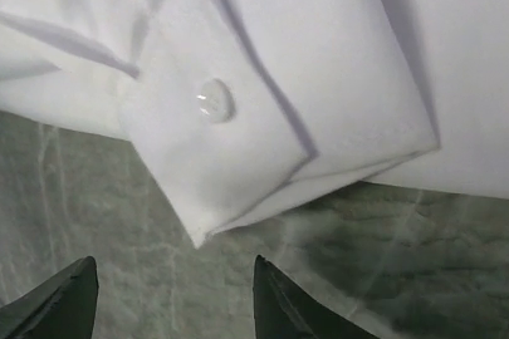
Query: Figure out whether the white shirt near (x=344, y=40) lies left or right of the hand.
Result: right
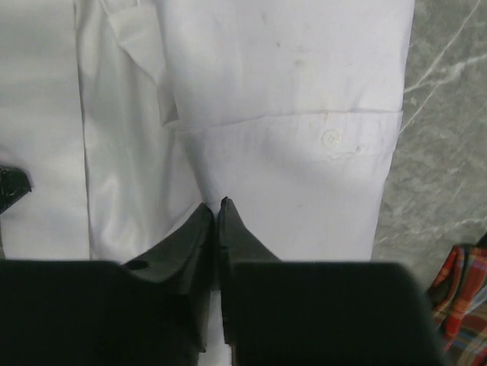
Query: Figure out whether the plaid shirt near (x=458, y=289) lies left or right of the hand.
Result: right
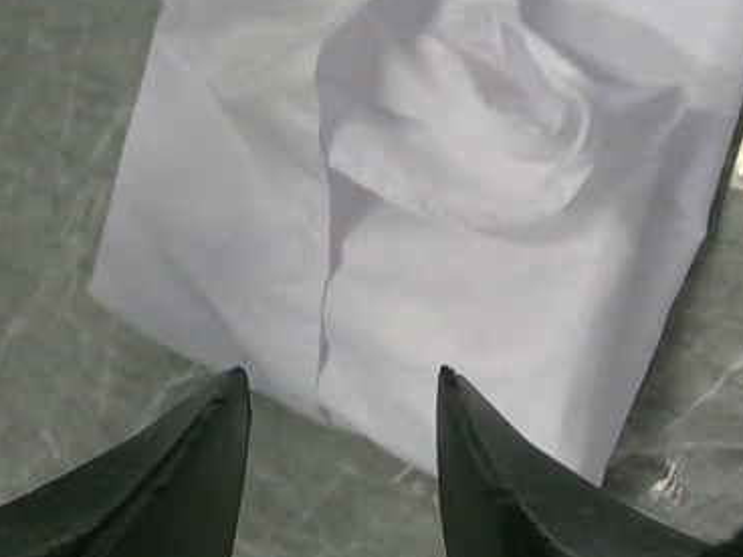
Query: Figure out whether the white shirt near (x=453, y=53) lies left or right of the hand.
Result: right
